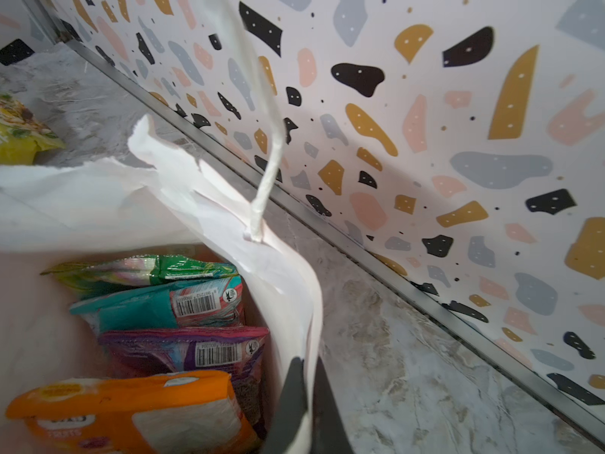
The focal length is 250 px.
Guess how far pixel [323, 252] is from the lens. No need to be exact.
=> Pixel [323, 252] sits about 37 cm away.
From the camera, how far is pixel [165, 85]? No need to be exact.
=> Roughly 43 cm.
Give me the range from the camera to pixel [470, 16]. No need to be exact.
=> Approximately 15 cm.
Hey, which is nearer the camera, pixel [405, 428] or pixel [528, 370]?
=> Going with pixel [405, 428].
